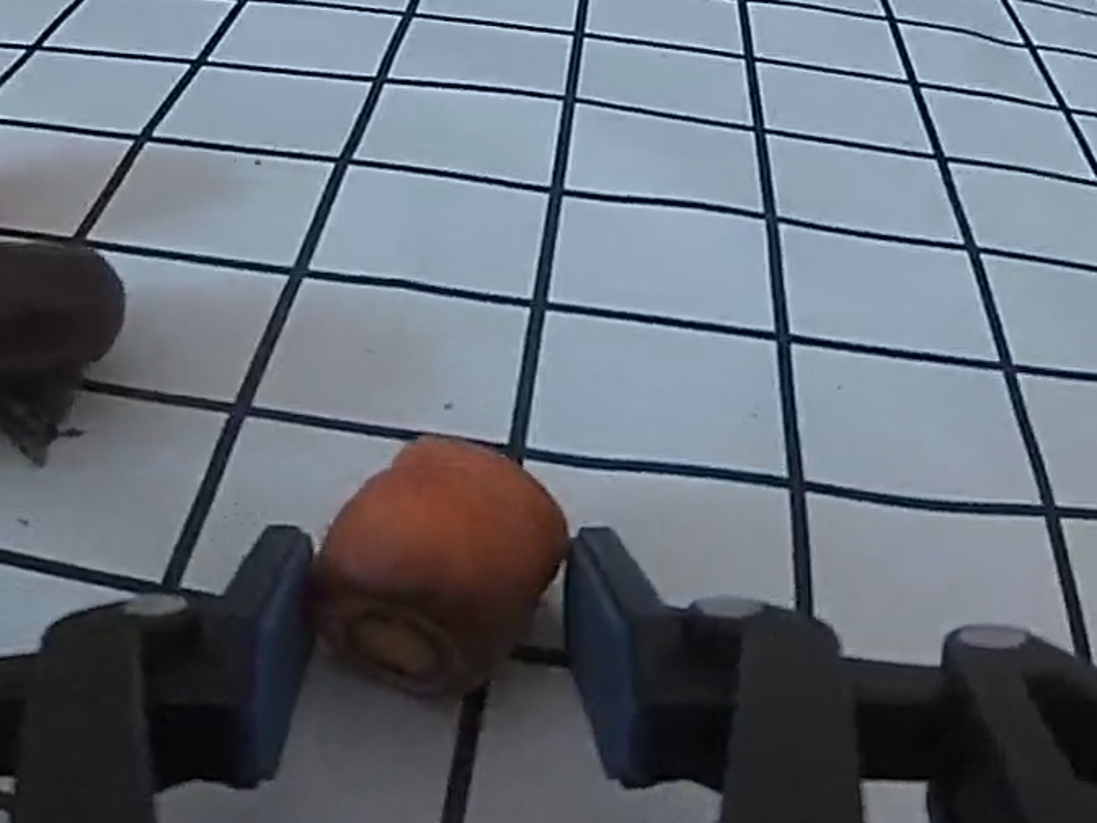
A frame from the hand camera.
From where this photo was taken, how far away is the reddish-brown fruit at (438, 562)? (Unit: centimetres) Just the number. 14
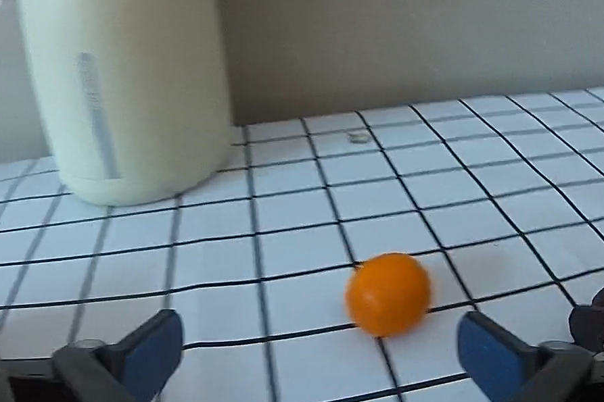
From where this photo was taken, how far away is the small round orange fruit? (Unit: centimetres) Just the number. 20
